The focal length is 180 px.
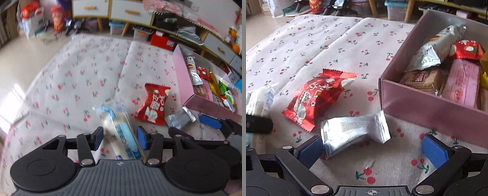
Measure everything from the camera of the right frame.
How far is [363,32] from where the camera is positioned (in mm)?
304

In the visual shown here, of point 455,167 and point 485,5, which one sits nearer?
point 455,167

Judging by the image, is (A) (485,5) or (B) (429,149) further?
(A) (485,5)

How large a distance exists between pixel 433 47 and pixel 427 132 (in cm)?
9.1

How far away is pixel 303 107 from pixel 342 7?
3.547 feet

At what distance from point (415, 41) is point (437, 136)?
0.120 m

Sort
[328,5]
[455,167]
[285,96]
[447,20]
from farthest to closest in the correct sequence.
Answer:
[328,5]
[447,20]
[285,96]
[455,167]

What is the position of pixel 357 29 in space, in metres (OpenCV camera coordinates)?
(-0.019, -0.127, 0.314)

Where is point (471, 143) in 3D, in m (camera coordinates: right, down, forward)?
(0.099, 0.044, 0.146)

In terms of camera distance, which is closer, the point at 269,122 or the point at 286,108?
the point at 269,122

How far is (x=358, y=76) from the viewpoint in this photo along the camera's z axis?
0.220 m

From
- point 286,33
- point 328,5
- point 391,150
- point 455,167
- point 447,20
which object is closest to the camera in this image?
point 455,167

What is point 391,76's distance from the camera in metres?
0.160

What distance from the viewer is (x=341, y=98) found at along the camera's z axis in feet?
0.648

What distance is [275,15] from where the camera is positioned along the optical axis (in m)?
1.462

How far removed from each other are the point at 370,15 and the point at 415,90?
1160 mm

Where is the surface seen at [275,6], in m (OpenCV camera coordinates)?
(-0.876, -0.863, 1.374)

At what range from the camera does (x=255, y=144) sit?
0.143 meters

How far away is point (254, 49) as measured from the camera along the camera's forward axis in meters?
0.319

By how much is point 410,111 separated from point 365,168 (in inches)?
2.49

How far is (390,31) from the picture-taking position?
0.300m

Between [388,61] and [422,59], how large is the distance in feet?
0.210

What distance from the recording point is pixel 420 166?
0.450 feet
